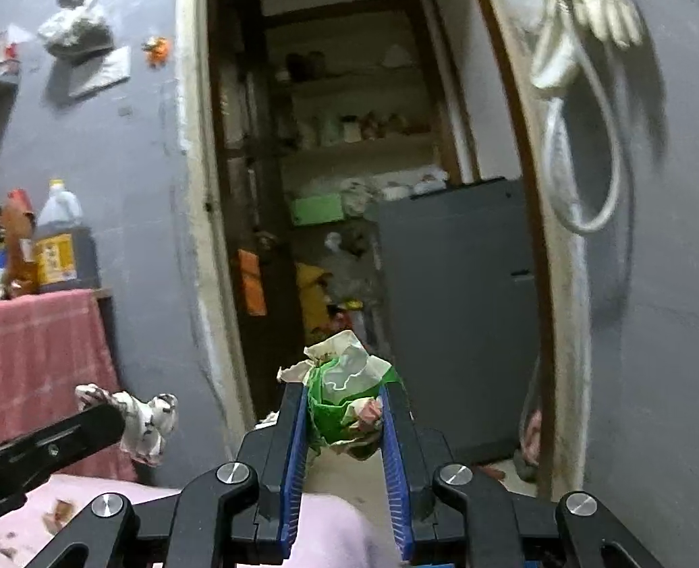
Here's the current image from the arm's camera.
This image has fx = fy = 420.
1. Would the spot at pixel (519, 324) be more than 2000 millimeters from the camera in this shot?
No.
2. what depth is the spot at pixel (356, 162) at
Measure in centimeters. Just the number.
201.2
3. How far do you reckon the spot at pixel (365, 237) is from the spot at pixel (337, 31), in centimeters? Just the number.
124.7
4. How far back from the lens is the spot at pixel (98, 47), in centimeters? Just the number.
70.8
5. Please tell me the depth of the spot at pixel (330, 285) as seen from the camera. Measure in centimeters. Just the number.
178.6
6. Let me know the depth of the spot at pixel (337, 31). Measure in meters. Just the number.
1.953
